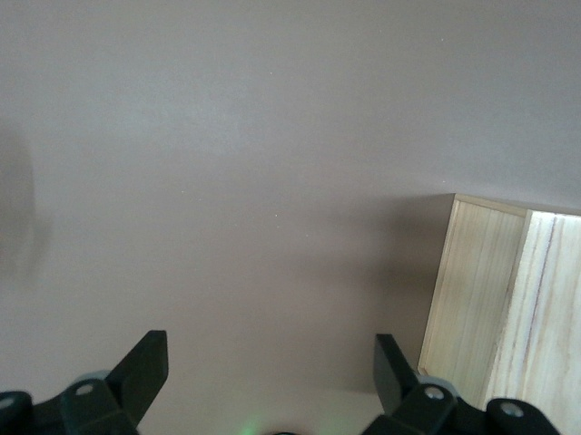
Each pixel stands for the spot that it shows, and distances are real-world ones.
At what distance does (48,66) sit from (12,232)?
311 mm

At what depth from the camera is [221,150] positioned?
0.620 m

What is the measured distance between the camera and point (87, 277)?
0.665m

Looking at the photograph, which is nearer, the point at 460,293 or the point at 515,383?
the point at 515,383

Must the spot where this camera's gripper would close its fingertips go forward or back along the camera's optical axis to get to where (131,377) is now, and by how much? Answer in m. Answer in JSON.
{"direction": "back", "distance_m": 0.048}

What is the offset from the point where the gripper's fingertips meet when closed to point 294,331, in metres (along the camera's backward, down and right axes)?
(-0.510, 0.149, 0.013)

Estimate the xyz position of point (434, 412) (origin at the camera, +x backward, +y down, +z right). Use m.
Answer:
(-0.102, 0.056, 0.041)

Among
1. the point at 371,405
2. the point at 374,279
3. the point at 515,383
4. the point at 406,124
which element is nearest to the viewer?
the point at 515,383

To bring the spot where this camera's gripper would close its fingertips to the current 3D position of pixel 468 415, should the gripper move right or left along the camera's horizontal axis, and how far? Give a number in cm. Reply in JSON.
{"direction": "right", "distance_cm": 6.2}

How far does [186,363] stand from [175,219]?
0.289 metres

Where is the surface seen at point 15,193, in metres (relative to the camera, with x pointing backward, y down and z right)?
(-0.640, -0.051, -0.510)

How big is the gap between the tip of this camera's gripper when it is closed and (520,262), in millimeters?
384

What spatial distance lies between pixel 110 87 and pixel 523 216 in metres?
0.665

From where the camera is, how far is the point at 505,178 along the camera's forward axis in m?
0.618

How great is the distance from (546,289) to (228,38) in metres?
0.596

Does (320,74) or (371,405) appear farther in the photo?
(371,405)

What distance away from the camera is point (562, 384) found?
449mm

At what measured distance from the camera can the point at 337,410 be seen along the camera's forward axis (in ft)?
2.302

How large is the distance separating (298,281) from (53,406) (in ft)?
1.838

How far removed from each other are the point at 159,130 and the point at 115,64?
0.131m

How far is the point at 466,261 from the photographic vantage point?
0.561 meters

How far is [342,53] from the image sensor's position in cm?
58.8

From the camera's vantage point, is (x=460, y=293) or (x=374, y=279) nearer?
(x=460, y=293)

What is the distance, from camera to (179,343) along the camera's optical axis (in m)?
0.684

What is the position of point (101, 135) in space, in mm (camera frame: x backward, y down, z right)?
(-619, -153, -341)

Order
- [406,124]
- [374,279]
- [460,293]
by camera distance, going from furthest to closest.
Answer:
1. [374,279]
2. [406,124]
3. [460,293]

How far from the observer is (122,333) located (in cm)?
68.2
